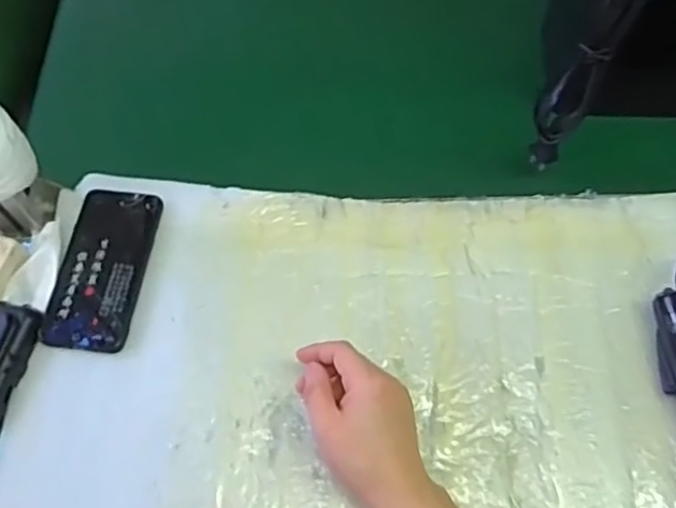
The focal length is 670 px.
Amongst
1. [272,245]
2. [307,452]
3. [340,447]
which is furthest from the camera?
[272,245]

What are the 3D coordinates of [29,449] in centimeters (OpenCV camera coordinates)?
(-24.7, 15.6, 54.0)

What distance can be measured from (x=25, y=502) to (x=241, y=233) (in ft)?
0.927

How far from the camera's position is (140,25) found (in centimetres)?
78.2

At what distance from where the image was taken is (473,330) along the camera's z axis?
0.583 metres

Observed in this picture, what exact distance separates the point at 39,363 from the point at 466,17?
0.543 metres

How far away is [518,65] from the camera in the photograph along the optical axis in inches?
27.69

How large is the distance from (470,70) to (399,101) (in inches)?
3.55

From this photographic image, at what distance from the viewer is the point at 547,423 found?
542 millimetres

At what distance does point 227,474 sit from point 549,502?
252 millimetres

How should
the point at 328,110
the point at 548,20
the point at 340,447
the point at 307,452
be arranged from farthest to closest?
the point at 328,110, the point at 548,20, the point at 307,452, the point at 340,447

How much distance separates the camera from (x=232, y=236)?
63.0 centimetres

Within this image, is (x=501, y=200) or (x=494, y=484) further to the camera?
(x=501, y=200)

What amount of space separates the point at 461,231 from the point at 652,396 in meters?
0.210

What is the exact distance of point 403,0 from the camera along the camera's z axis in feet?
2.448

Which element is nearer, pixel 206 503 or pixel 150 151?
pixel 206 503

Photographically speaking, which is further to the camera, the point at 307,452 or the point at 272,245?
the point at 272,245

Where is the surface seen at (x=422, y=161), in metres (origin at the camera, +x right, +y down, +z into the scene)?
(0.098, -0.107, 0.776)

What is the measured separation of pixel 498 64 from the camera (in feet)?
2.332

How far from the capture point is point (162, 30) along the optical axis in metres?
0.789

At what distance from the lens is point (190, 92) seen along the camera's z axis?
2.653 feet

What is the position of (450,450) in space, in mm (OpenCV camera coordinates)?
(90, 156, 539)

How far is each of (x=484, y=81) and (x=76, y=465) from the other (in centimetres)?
54.2
